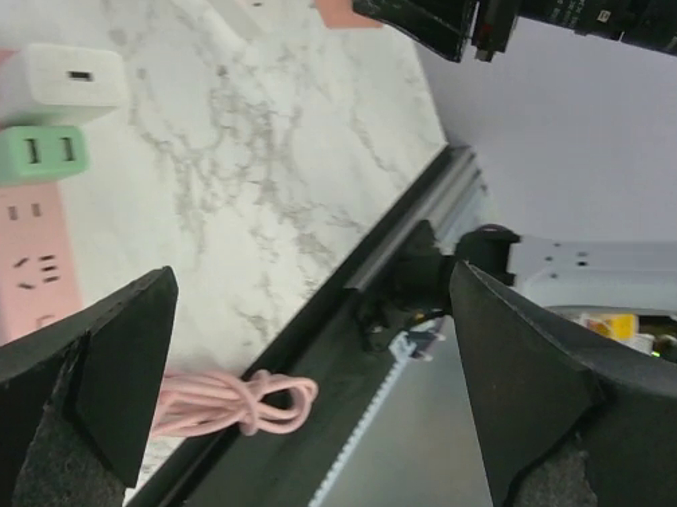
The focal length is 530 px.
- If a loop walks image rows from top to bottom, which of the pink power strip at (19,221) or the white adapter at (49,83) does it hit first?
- The white adapter.
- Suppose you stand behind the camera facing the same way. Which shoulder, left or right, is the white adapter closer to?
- Left.
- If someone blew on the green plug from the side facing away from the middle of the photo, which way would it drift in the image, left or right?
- Right.
